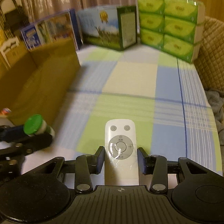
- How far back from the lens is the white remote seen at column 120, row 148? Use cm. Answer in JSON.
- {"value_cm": 14}
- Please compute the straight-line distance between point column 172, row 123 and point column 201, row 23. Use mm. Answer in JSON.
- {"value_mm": 391}
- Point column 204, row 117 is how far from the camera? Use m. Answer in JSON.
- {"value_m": 0.26}
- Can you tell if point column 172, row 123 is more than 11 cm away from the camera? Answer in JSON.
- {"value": true}
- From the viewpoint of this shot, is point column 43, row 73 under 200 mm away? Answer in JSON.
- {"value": false}
